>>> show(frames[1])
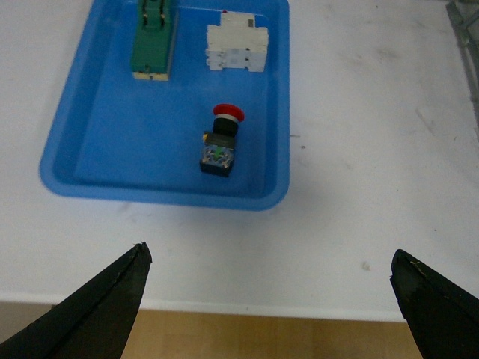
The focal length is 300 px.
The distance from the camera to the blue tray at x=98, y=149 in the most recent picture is 35 cm.
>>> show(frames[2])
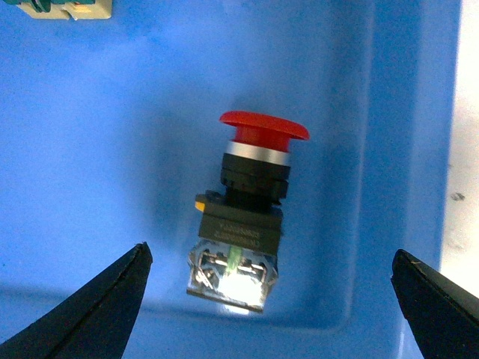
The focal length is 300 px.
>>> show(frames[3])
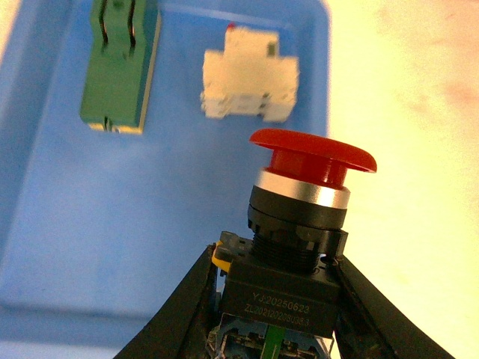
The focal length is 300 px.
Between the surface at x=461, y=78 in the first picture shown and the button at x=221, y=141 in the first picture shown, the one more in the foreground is the button at x=221, y=141 in the first picture shown.
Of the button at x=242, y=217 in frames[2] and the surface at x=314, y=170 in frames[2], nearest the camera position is the button at x=242, y=217 in frames[2].
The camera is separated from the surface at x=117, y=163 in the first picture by 35 cm.
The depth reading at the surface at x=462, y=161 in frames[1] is 38 cm.
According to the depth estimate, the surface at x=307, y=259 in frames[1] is 32 cm from the camera.
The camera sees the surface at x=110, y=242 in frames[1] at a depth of 32 cm.
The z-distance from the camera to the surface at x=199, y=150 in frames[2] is 15 cm.
